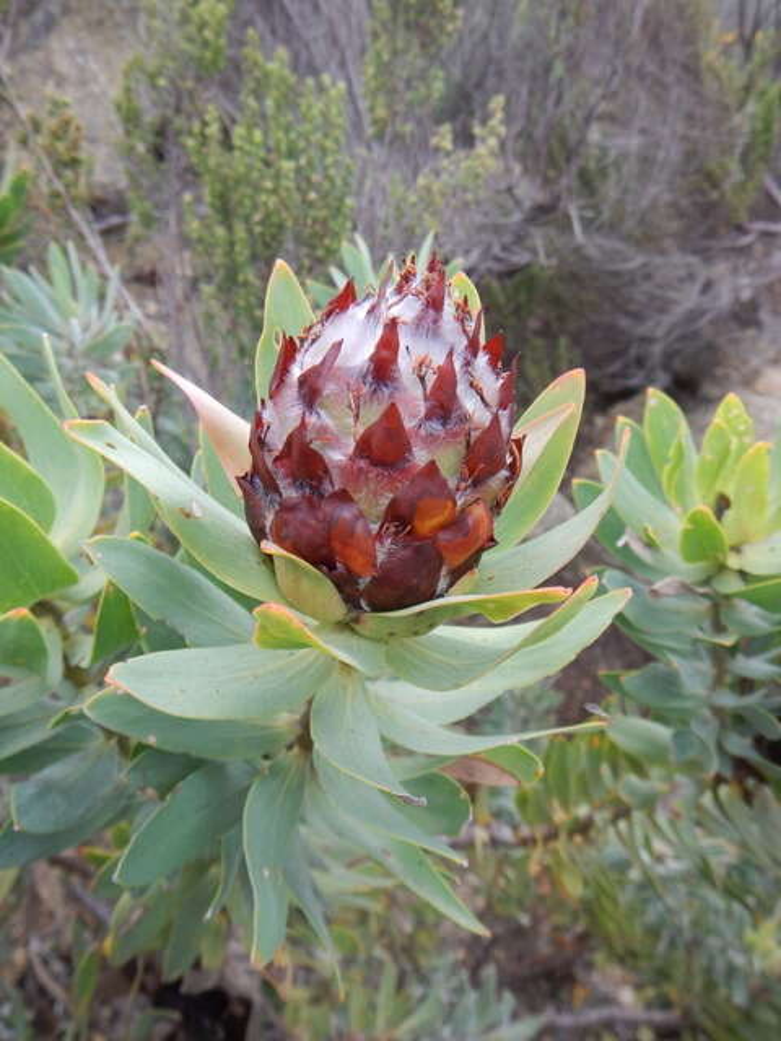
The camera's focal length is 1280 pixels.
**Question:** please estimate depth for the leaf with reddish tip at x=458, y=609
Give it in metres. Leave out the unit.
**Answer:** 0.280

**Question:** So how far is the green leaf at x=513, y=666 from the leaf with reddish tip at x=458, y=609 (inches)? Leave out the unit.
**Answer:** 1.4

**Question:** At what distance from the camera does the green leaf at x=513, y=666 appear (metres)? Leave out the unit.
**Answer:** 0.307

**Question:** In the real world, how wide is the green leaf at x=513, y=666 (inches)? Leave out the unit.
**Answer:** 0.7

